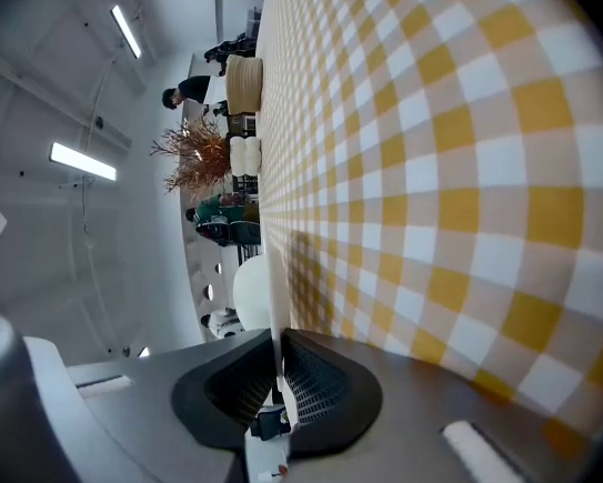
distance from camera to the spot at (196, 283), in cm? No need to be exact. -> 361 cm
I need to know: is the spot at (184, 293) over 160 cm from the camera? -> yes
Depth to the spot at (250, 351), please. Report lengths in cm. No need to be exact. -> 8 cm
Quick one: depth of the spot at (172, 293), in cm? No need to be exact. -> 306 cm
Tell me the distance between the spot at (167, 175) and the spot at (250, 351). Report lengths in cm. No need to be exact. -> 429 cm
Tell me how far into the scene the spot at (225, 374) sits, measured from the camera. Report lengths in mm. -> 59 mm
